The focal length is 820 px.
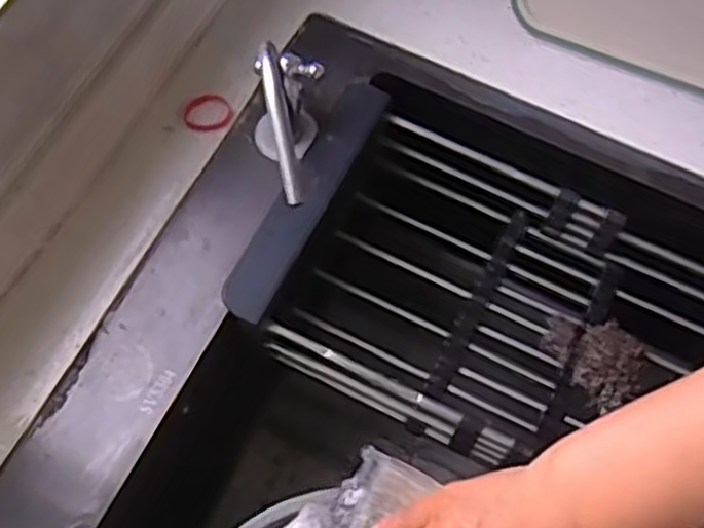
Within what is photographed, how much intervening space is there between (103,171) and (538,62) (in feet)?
1.042

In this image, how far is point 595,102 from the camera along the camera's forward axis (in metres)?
0.590

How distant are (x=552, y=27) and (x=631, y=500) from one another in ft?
1.159

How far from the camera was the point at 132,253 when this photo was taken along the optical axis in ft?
1.778

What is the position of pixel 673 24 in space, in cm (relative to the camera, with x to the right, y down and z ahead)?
(21.6, -16.1, 55.5)

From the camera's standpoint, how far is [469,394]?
58.4 centimetres

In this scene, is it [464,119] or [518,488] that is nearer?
[518,488]

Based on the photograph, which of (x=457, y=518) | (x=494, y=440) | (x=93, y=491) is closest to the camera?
(x=457, y=518)

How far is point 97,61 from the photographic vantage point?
55.5cm

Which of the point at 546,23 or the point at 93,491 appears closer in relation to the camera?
the point at 93,491

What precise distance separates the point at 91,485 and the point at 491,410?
0.890 ft

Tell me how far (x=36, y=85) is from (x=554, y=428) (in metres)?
0.417

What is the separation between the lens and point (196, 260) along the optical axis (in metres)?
0.539

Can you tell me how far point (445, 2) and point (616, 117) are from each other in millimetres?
154

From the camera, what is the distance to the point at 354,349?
60.1cm

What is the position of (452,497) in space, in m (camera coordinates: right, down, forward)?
(0.056, 0.130, 0.451)

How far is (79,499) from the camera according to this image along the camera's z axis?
48.4cm

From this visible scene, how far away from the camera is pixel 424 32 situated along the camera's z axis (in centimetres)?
61.0

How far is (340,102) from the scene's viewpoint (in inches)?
23.21

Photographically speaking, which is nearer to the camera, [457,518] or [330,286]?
[457,518]

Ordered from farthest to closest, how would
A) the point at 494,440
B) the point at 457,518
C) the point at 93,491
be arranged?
the point at 494,440
the point at 93,491
the point at 457,518

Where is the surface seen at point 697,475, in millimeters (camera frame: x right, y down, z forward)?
(158, 97, 369)

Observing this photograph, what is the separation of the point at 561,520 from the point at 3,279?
36.6cm
